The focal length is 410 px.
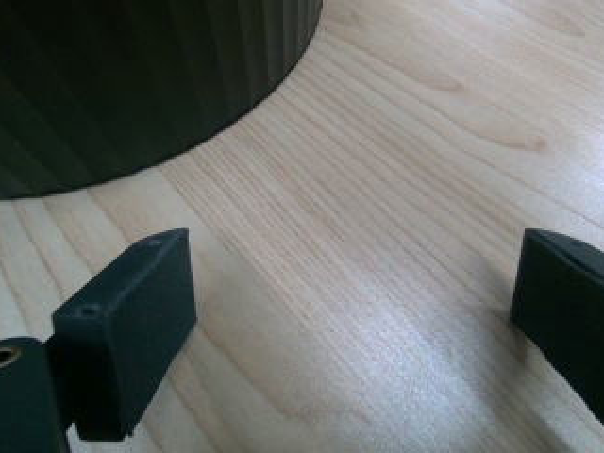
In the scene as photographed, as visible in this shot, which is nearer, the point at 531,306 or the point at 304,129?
the point at 531,306

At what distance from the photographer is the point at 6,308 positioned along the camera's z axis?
10.7 centimetres

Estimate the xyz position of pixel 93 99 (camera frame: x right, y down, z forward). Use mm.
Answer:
(-49, -30, 98)

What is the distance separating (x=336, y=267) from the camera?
0.11 m

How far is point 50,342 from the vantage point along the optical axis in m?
0.06

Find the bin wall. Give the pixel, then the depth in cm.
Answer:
(91, 85), 9.5 cm

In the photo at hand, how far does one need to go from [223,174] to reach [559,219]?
9.8 centimetres

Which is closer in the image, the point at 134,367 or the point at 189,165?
the point at 134,367

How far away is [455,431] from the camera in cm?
8.9

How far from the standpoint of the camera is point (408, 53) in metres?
0.15

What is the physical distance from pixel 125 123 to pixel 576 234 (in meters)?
0.12

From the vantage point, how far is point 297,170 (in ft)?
0.41

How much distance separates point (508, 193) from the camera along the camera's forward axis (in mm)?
118

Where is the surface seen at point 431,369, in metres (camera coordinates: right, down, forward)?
(0.031, 0.034, 0.095)

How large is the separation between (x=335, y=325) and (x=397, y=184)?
47 millimetres

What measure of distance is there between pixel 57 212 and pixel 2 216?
1.6cm

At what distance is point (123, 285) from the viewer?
0.07m
